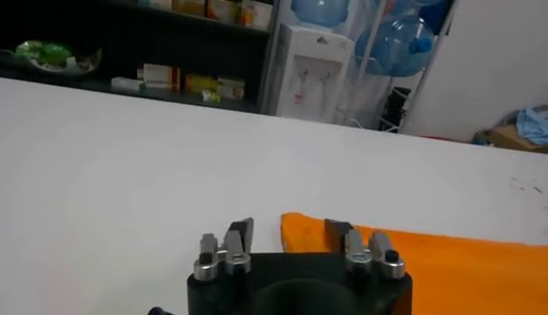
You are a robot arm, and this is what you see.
(1) Say the depth of the spot at pixel (273, 17). Report lengths in m. No need to be exact. Leave out the unit.
Solution: 1.3
(2) Please compute the straight-line distance between the spot at pixel (163, 45) and the spot at pixel (390, 113). Report lengths in m. No need to be exact. Leave out the unit.
Solution: 1.4
(3) The spot at pixel (163, 45) or the spot at pixel (145, 215): which one is farther away from the camera?
Solution: spot at pixel (163, 45)
